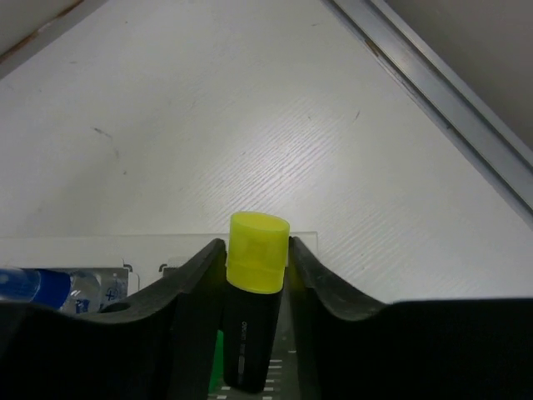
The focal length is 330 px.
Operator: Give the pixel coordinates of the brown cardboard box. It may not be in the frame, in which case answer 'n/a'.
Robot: n/a
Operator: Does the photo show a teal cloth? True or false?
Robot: False.
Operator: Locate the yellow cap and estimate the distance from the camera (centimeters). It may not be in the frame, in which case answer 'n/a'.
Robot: x=256, y=276, 14 cm
